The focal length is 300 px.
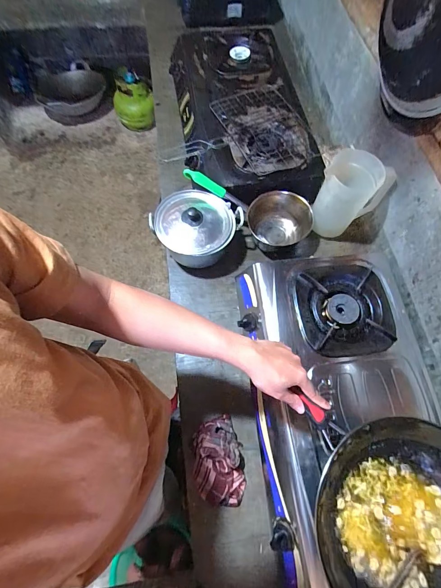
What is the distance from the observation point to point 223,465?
0.645 m

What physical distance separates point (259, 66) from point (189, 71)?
24.6 cm

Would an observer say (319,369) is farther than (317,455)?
Yes

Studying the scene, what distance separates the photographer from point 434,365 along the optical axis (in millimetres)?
723

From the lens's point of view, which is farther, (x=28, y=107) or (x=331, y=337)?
(x=28, y=107)

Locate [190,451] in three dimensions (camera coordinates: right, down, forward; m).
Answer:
(-0.066, 0.349, 0.674)

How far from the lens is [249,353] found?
0.454 metres

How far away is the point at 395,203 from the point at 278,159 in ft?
1.083

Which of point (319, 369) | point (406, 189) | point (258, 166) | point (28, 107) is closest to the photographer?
point (319, 369)

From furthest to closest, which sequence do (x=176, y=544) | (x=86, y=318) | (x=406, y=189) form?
(x=176, y=544), (x=406, y=189), (x=86, y=318)

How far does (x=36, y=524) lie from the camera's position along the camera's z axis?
0.250 m

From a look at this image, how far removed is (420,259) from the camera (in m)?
0.738

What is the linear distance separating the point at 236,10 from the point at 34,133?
1.400m

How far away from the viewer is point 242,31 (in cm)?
110.1

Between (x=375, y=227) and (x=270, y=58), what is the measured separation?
0.640m

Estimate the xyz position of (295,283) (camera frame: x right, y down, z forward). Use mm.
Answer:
(178, -24, 721)

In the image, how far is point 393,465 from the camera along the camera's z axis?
557 mm

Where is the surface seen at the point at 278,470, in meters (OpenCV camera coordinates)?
(0.118, 0.359, 0.616)

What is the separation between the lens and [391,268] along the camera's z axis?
81.8 cm

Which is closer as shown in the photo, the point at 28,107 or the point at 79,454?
the point at 79,454

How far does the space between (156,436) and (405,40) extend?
2.701 feet

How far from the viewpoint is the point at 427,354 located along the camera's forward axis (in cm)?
73.5

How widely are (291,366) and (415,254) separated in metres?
0.512
